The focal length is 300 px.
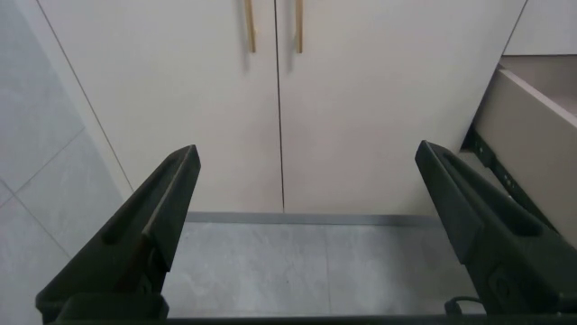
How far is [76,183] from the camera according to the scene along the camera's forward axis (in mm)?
572

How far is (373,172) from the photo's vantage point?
68.1 centimetres

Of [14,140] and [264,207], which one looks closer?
[14,140]

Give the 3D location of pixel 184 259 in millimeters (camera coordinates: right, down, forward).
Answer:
(-292, 268, 812)

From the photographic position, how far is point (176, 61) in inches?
19.83

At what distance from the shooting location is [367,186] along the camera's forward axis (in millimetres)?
712

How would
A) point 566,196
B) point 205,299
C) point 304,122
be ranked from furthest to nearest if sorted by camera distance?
point 205,299 > point 304,122 > point 566,196

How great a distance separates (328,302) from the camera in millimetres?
724

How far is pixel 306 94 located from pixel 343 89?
69 millimetres

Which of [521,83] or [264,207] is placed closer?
[521,83]

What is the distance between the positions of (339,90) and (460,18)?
0.218 metres

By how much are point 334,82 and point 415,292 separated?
1.893ft

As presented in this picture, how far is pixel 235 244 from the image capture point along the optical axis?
2.773 feet

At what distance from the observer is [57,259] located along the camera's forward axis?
52.8cm

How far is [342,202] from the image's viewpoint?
756 millimetres

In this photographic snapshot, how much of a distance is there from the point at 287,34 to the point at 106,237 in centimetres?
46.3

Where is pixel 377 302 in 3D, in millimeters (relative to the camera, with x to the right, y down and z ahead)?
(225, 348, 722)

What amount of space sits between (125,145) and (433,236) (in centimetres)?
84.9

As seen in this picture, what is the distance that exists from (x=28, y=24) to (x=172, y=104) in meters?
0.246

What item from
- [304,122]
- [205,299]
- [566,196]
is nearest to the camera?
[566,196]

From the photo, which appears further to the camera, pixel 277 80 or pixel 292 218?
pixel 292 218

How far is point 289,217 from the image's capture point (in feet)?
2.867

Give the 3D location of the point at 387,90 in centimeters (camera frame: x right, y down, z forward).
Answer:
(18.4, -13.7, 53.7)
